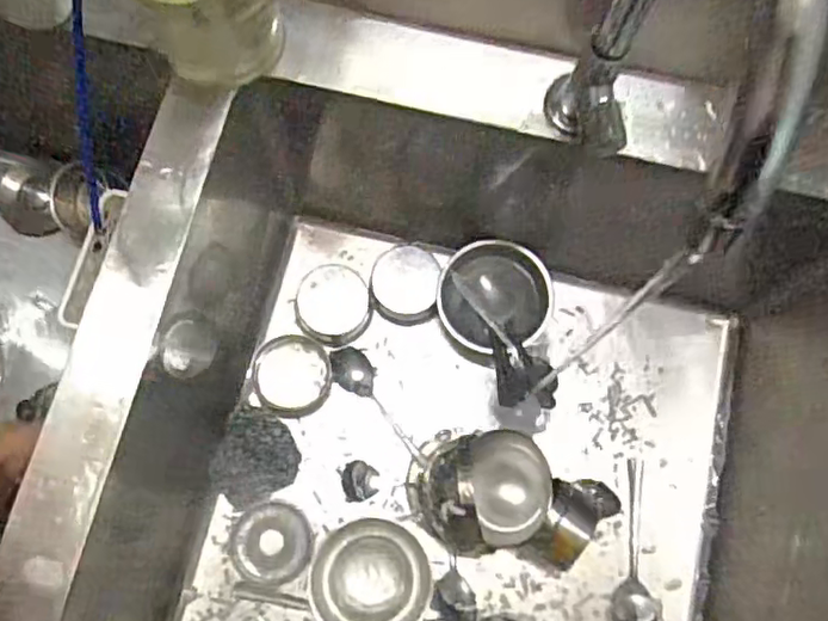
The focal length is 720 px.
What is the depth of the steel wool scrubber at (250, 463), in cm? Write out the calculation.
Opposite edges: (274, 416), (239, 511)
Physical span: about 10.0 cm
Span in the image = sqrt((274 - 239)^2 + (511 - 416)^2) = 101 px
Distance from the camera = focal length * physical span / span in the image = 720 * 10.0 / 101 = 71.3 cm
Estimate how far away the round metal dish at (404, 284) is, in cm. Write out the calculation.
Opposite edges: (404, 243), (404, 325)
Physical span: about 8.5 cm
Span in the image = 325 - 243 = 82 px
Distance from the camera = focal length * physical span / span in the image = 720 * 8.5 / 82 = 74.6 cm
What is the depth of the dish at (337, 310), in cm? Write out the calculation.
Opposite edges: (332, 263), (332, 347)
Physical span: about 8.8 cm
Span in the image = 347 - 263 = 84 px
Distance from the camera = focal length * physical span / span in the image = 720 * 8.8 / 84 = 75.4 cm
